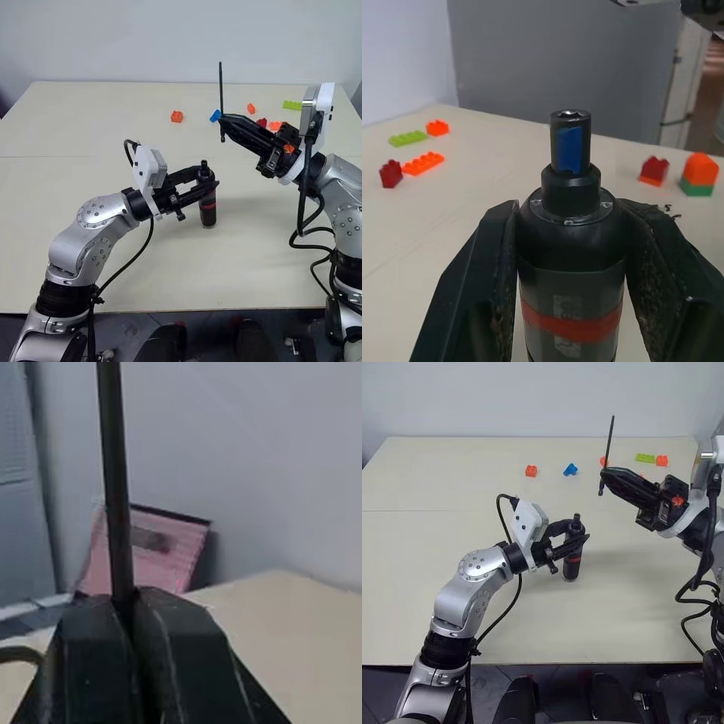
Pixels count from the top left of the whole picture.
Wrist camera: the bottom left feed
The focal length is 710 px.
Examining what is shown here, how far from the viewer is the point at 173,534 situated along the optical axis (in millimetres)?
1020

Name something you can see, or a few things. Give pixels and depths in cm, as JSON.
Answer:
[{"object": "rod", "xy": [107, 391], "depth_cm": 9.6}]

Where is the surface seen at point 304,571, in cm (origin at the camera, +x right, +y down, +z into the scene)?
(14.8, 3.6, 90.5)

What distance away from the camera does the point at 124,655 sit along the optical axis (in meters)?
0.076

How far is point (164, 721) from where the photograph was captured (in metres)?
0.071

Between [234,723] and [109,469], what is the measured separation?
1.67 inches

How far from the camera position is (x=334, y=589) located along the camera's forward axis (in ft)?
2.826

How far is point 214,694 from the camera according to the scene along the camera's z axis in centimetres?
7.1

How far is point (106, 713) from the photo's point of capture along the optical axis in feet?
0.221

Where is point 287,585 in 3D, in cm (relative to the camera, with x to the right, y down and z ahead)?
(12.5, 5.2, 87.9)

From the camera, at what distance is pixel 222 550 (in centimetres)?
99.4

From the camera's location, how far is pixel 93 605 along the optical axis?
9.1cm
